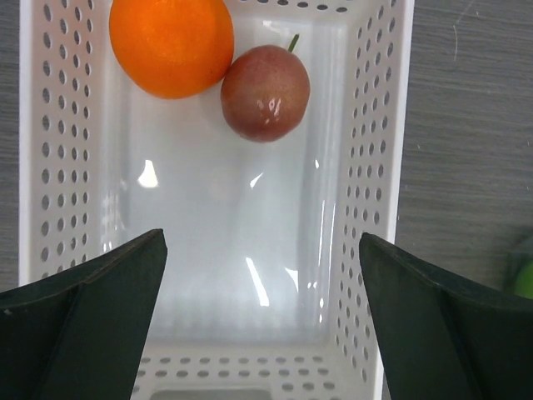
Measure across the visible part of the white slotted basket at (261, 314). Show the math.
Actual size ≈ 20.7 cm
Edges: (20, 199), (396, 199)
Size in the image = 396 - 20 = 376 px
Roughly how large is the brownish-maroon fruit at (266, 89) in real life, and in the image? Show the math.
Actual size ≈ 6.3 cm
Edges: (250, 139), (280, 47)
Size in the image = √((280 - 250)² + (139 - 47)²) = 97 px
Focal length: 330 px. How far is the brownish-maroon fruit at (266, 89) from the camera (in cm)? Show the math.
Distance = focal length × actual size / size in the image = 330 × 6.3 / 97 = 21.4 cm
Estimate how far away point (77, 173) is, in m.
0.214
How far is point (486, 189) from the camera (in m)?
0.288
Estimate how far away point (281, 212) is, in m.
0.266
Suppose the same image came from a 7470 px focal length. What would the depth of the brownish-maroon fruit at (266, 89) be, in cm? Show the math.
Distance = focal length × actual size / size in the image = 7470 × 6.3 / 97 = 485.2 cm
